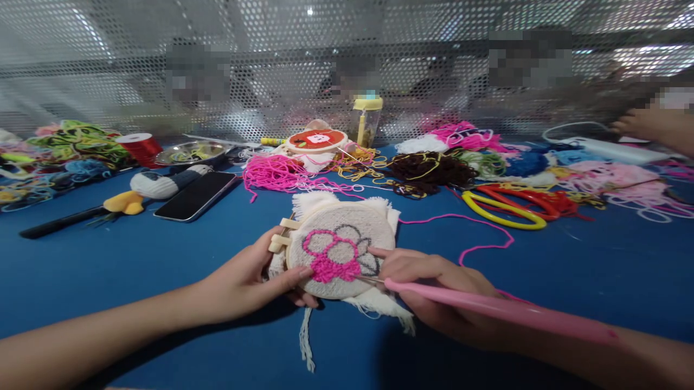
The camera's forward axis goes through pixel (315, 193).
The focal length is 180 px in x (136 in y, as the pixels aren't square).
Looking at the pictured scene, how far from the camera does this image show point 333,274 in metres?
0.168

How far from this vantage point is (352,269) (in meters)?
0.178

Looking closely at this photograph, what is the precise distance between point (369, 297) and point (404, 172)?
29.9 cm

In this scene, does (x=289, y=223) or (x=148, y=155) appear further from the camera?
(x=148, y=155)

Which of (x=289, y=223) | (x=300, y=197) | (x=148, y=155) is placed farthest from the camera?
(x=148, y=155)

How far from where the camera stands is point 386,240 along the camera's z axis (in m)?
0.196

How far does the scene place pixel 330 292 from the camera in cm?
16.7

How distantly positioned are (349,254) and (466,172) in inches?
12.12

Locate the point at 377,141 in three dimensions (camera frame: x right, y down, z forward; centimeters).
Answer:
(19.1, -21.3, 54.1)

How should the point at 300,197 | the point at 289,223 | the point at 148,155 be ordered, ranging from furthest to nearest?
the point at 148,155 > the point at 300,197 > the point at 289,223

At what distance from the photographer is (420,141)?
46.8 centimetres

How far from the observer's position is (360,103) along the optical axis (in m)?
0.405

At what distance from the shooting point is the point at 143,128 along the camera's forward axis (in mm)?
615

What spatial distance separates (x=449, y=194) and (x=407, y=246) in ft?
0.592

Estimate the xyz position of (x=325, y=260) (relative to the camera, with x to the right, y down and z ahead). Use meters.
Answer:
(0.010, 0.085, 0.168)

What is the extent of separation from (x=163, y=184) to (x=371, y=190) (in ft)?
1.277

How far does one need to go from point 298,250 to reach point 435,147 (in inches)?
18.38

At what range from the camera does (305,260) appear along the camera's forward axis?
0.161 meters

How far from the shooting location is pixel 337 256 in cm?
17.4

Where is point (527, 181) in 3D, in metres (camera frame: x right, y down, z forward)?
(0.409, -0.031, 0.338)

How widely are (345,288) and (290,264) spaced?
0.220ft

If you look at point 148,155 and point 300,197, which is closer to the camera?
point 300,197
